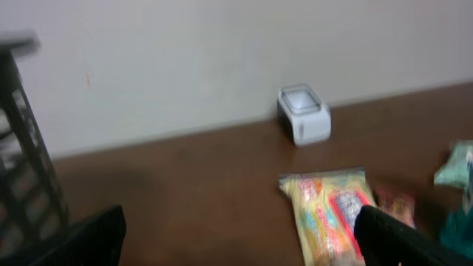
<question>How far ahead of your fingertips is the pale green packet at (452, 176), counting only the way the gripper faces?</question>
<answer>22.4 cm.</answer>
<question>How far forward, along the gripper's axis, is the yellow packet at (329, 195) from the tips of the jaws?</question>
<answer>17.4 cm.</answer>
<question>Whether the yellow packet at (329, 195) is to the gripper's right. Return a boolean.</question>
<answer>True</answer>
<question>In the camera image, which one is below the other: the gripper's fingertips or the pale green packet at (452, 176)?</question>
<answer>The gripper's fingertips.</answer>
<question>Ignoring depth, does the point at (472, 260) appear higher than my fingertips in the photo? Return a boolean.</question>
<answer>False.</answer>
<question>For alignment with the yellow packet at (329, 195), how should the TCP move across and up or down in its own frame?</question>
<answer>Right by 11.9 cm; down by 13.8 cm.</answer>
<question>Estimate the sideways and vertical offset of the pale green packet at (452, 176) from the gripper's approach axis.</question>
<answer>Right by 32.4 cm; down by 14.4 cm.</answer>
